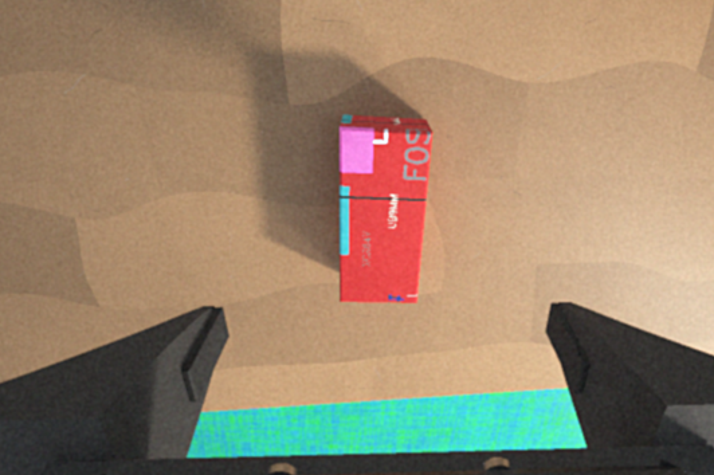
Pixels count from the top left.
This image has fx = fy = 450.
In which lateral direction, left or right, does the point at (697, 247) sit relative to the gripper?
right
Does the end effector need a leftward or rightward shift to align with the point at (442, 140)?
right
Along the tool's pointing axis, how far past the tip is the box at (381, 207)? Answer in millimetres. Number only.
40
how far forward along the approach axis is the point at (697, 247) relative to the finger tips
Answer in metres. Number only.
0.064
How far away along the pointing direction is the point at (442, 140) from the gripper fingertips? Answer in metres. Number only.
0.061
